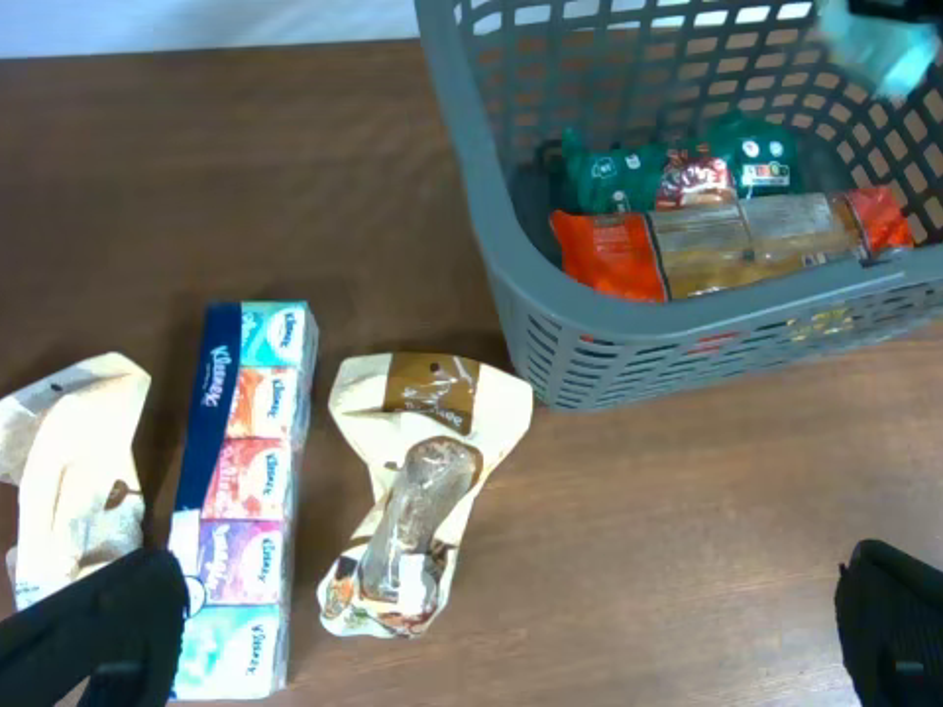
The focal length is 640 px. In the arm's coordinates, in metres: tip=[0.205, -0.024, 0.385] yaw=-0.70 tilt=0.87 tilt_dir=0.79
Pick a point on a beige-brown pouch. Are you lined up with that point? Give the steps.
Beige-brown pouch: pixel (415, 482)
Where the gripper would land if lowered straight down: (476, 620)
Offset right in the picture: about -0.047 m
Offset up in the picture: about 0.090 m
Picture right, in the arm's axes = (cos(yaw), sin(yaw)) = (cos(-0.70), sin(-0.70)) = (0.765, -0.644)
Picture up, in the arm's axes = (-sin(yaw), cos(yaw)) = (0.644, 0.765)
Move = offset right * picture right + offset up * picture up = -0.047 * (0.765, -0.644) + 0.090 * (0.644, 0.765) = (0.022, 0.099) m
Goal = tip + move = (0.205, -0.024) + (0.022, 0.099) = (0.227, 0.075) m
Length of the move = sqrt(0.022^2 + 0.099^2) = 0.101 m
Lined up (within 0.02 m)? 0.101 >= 0.02, so no
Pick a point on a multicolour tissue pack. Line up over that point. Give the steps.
Multicolour tissue pack: pixel (238, 472)
Where the gripper would land if lowered straight down: (476, 620)
Offset right in the picture: about -0.164 m
Offset up in the picture: about 0.089 m
Picture right, in the arm's axes = (cos(yaw), sin(yaw)) = (cos(-0.70), sin(-0.70)) = (0.765, -0.644)
Picture up, in the arm's axes = (-sin(yaw), cos(yaw)) = (0.644, 0.765)
Move = offset right * picture right + offset up * picture up = -0.164 * (0.765, -0.644) + 0.089 * (0.644, 0.765) = (-0.068, 0.174) m
Goal = tip + move = (0.205, -0.024) + (-0.068, 0.174) = (0.137, 0.150) m
Length of the move = sqrt((-0.068)^2 + 0.174^2) = 0.187 m
Already lined up (within 0.02 m)? 0.187 >= 0.02, so no
